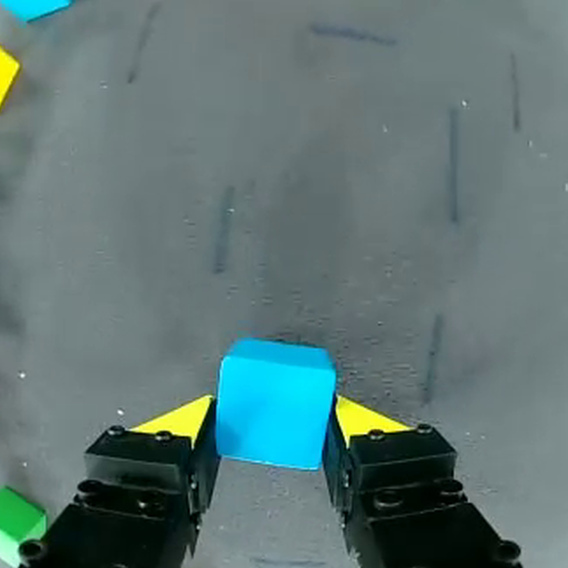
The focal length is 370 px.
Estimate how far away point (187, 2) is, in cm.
12.6
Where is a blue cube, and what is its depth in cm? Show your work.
Position in the image: (275, 384)
Edges: (218, 396), (330, 411)
Apparent size = √((330 − 218)² + (411 − 396)²) = 113 px
True size ≈ 2.8 cm
Distance = focal length × true size ÷ apparent size = 370 × 2.8 ÷ 113 = 9.2 cm
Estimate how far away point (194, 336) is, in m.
0.128
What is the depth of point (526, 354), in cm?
12.7
